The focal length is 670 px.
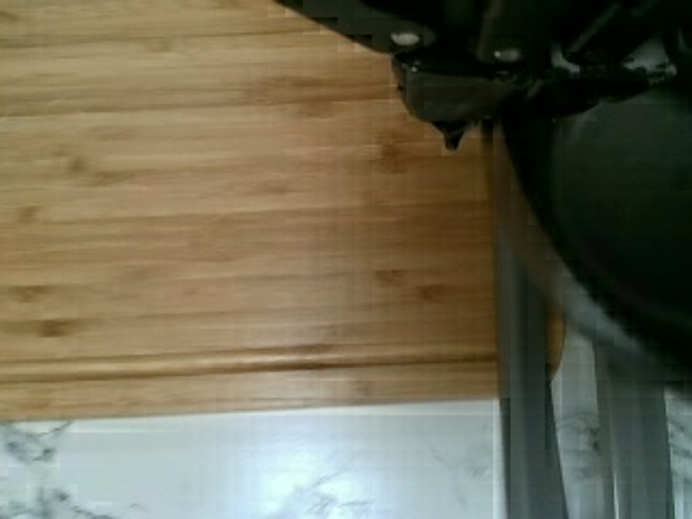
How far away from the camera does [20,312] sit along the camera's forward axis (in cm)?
28.8

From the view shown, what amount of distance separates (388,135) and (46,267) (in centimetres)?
16.0

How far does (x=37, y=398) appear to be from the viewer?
0.280 meters

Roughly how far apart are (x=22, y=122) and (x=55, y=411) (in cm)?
13.3

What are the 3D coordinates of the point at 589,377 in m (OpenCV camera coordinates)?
(0.103, 0.050, 0.283)

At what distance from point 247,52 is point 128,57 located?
0.056 meters

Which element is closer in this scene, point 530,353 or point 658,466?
point 658,466

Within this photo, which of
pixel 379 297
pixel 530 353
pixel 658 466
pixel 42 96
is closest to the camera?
pixel 658 466

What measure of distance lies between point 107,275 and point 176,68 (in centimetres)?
10.2

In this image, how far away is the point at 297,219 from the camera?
290 millimetres

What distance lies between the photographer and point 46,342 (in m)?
0.284

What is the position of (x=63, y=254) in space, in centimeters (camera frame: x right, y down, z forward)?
(-12.2, -0.2, 29.3)

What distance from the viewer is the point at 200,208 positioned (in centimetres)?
29.4

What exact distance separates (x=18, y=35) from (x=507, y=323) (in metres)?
0.264

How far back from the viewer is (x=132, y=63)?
0.315 metres

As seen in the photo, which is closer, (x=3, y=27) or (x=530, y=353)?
(x=530, y=353)

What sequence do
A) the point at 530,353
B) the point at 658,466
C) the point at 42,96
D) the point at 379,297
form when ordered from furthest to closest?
the point at 42,96 > the point at 379,297 > the point at 530,353 > the point at 658,466

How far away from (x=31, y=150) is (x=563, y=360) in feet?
0.832

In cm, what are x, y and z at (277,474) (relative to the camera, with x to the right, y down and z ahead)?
(-2.8, 8.9, 27.8)

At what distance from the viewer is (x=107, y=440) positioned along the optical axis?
0.286 m

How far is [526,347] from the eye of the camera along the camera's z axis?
0.259 m

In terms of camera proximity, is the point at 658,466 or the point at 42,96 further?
the point at 42,96

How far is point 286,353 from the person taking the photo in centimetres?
27.7
